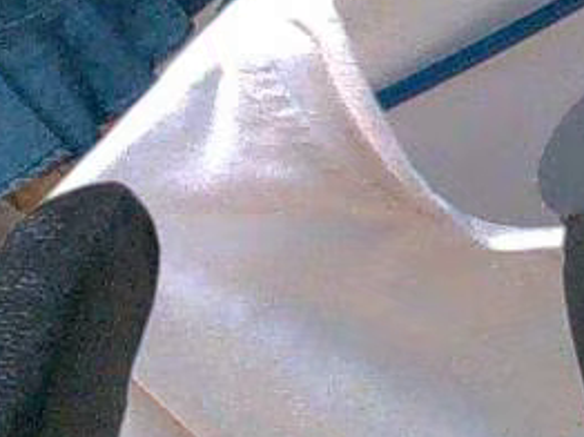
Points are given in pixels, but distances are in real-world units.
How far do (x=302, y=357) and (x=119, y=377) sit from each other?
0.375ft

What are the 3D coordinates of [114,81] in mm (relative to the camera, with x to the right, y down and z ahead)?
(-158, -122, 798)

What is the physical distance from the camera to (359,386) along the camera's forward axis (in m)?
0.203

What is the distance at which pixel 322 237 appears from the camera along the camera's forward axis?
17.7cm

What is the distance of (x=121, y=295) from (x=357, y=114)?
0.249 feet

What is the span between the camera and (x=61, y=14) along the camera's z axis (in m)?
0.767

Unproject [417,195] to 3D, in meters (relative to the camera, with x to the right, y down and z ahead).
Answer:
(0.023, -0.004, 0.164)

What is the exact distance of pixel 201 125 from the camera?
0.166 m

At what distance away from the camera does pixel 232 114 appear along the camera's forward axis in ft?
0.533

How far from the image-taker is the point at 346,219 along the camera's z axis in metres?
0.174

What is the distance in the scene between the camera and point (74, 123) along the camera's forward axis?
73.8 centimetres

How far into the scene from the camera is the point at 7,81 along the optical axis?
68.9cm

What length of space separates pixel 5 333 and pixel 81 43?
747mm

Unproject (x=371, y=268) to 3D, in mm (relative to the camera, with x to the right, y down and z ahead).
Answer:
(16, 10, 183)

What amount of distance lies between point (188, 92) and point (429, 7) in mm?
53

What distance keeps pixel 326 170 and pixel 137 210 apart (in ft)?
0.237

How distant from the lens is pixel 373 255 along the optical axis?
0.180 meters
